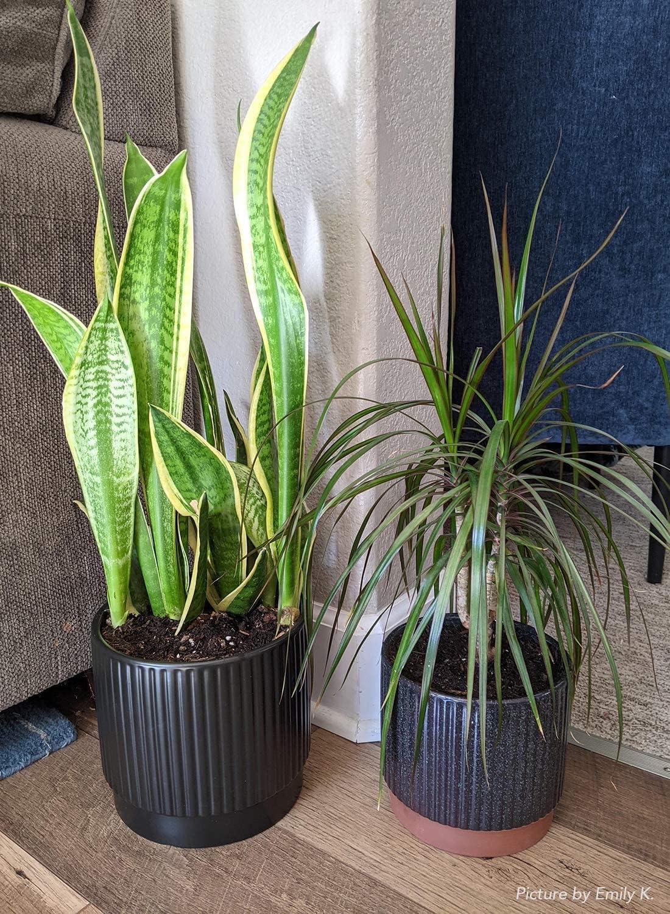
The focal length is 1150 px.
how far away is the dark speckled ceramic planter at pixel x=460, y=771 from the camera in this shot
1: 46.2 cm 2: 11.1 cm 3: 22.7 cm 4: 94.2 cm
4
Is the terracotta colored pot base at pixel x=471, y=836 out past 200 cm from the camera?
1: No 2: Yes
1
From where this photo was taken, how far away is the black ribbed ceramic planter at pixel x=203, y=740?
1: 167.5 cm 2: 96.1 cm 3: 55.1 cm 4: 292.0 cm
2
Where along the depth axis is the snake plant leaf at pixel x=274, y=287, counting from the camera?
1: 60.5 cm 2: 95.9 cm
2
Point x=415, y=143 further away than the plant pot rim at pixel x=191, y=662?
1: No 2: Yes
2
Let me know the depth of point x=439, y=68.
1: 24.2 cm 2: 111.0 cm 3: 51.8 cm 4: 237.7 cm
2
